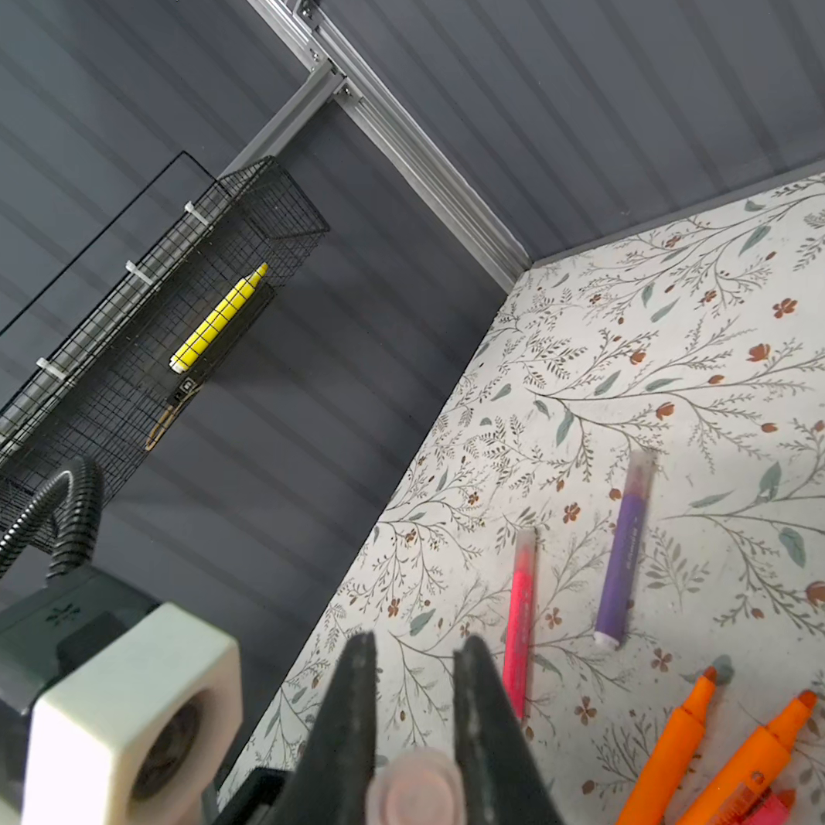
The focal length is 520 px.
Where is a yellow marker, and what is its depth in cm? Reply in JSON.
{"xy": [222, 315], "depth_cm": 47.2}
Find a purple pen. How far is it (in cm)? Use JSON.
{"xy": [639, 466], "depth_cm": 37.8}
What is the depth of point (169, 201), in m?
0.599
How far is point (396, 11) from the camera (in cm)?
60.7
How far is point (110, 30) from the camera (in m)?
0.576
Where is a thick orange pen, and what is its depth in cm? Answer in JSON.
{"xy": [665, 769], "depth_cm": 25.0}
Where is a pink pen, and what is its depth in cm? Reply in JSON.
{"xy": [526, 543], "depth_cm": 41.8}
